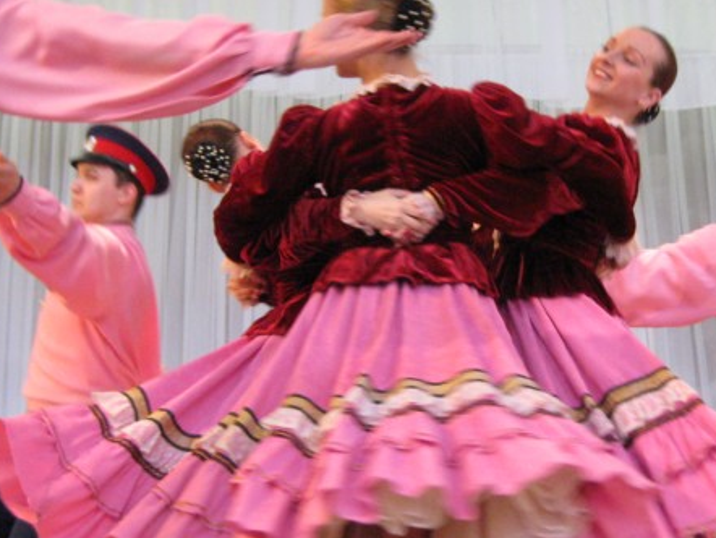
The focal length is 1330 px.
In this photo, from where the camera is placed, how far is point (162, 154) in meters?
6.24

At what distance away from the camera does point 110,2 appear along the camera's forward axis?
6349 mm

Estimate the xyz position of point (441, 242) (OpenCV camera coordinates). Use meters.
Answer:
(0.16, -0.05, 2.62)

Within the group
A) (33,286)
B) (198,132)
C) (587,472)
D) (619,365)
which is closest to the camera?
(587,472)

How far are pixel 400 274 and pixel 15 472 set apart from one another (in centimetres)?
84

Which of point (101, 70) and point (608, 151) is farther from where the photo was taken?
point (608, 151)

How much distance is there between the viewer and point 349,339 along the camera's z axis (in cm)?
247

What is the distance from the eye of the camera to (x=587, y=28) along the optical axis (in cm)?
638

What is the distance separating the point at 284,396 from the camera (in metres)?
2.42

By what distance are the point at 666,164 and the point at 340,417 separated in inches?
176

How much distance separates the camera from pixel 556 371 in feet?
8.41

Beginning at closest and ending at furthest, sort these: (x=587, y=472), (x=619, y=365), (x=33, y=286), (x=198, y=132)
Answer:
(x=587, y=472), (x=619, y=365), (x=198, y=132), (x=33, y=286)

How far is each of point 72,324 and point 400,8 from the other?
146 centimetres

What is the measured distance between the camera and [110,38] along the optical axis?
2165mm

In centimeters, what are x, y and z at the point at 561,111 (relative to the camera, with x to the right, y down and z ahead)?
(93, -72, 608)

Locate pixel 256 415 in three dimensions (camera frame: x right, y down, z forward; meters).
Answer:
(-0.18, 0.26, 2.40)

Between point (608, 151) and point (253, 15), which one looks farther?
point (253, 15)

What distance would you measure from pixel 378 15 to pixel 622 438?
0.99 m

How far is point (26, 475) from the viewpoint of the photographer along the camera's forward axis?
8.44 ft

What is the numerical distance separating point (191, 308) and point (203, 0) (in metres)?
1.43

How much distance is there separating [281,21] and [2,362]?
2.02m

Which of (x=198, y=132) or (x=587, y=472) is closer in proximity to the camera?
(x=587, y=472)

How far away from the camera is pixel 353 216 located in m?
2.60
